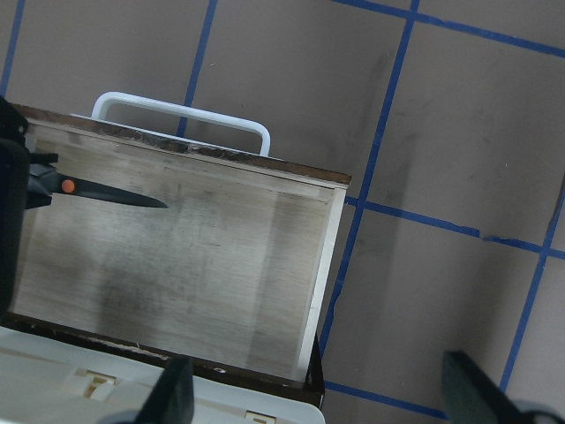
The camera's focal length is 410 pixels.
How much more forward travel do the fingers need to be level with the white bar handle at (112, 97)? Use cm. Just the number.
23.8
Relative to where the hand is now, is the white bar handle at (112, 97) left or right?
left
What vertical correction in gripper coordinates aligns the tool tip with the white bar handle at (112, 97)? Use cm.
14.5 up
